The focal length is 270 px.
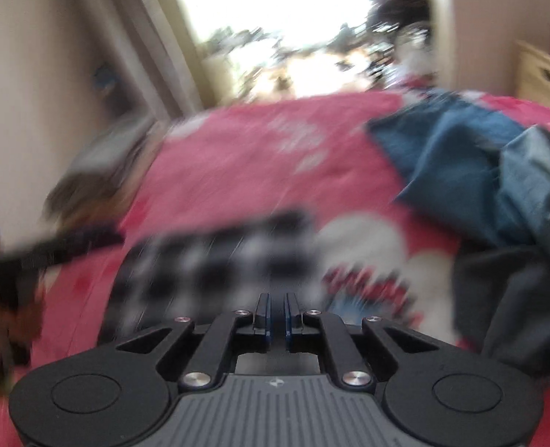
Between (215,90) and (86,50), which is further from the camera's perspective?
(215,90)

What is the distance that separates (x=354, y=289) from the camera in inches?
9.39

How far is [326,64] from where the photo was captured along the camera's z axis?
2.180 meters

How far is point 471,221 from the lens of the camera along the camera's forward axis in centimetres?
22.4

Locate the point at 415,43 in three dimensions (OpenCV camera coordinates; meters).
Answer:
(0.875, -1.142, 1.305)

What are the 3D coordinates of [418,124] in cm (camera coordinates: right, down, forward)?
(20.9, -14.7, 34.7)

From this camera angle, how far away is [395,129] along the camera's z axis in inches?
14.43

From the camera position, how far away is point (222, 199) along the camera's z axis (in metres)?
0.370

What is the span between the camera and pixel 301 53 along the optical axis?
2369 millimetres

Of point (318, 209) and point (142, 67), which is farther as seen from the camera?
point (142, 67)

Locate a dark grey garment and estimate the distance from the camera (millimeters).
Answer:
(506, 306), 158 millimeters

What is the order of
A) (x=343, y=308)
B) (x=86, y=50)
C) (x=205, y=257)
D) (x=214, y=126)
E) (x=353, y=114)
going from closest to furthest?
1. (x=343, y=308)
2. (x=205, y=257)
3. (x=353, y=114)
4. (x=214, y=126)
5. (x=86, y=50)

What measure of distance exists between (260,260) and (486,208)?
0.787 ft

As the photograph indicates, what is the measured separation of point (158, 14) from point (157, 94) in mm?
491

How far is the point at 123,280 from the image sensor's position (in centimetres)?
27.1

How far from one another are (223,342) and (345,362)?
0.034m

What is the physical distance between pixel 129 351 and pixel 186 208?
1.063 ft

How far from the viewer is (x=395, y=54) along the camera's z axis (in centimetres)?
148.8
